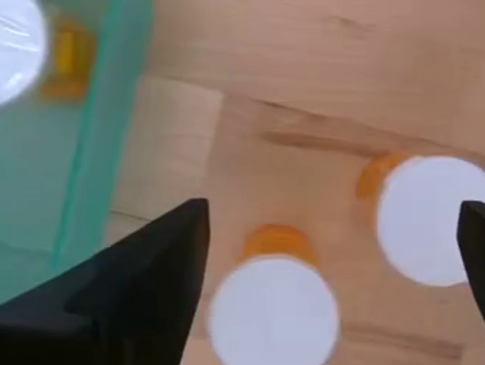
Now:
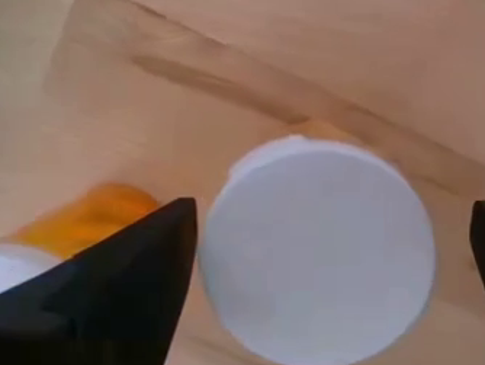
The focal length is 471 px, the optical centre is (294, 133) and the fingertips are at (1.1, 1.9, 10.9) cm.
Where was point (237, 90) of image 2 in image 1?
[338, 144]
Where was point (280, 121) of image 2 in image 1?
[370, 158]
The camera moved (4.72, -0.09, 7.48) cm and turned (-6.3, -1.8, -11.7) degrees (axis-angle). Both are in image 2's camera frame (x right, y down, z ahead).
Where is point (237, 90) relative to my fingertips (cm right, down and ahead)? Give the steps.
In image 1: (338, 144)
Lens distortion: small
Without the rotation = (338, 144) rotated by (6.3, 1.8, 11.7) degrees = (355, 103)
Shift in x = 355 − 237 = 118 px
Pixels from centre = 355 − 294 = 61 px
Depth = (focal length × move right − pixels from centre × move ahead) / shift = (471 × 4.72 − 61 × 7.48) / 118 = (2223.12 − 456.28) / 118 = 1766.84 / 118 = 15.0 cm
Right of the camera = (x − centre x) × depth / focal length = (237 − 294) × 15.0 / 471 = -1.8 cm
Down from the camera = (y − centre y) × depth / focal length = (90 − 133) × 15.0 / 471 = -1.4 cm
From the fingertips = (right, down, depth) − fingertips = (-1.8, -1.4, 15.0) − (1.1, 1.9, 10.9) = (-2.9, -3.3, 4.1) cm
Is that point where the fingertips would close? no
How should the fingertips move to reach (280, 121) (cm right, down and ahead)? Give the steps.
In image 1: (370, 158)
Lens distortion: small
Without the rotation = (370, 158) rotated by (6.3, 1.8, 11.7) degrees = (384, 123)
Shift in x = 384 − 280 = 104 px
Pixels from centre = 384 − 294 = 90 px
Depth = (focal length × move right − pixels from centre × move ahead) / shift = (471 × 4.72 − 90 × 7.48) / 104 = (2223.12 − 673.2) / 104 = 1549.92 / 104 = 14.9 cm
Right of the camera = (x − centre x) × depth / focal length = (280 − 294) × 14.9 / 471 = -0.4 cm
Down from the camera = (y − centre y) × depth / focal length = (121 − 133) × 14.9 / 471 = -0.4 cm
From the fingertips = (right, down, depth) − fingertips = (-0.4, -0.4, 14.9) − (1.1, 1.9, 10.9) = (-1.5, -2.3, 4.0) cm
Is that point where the fingertips would close? no
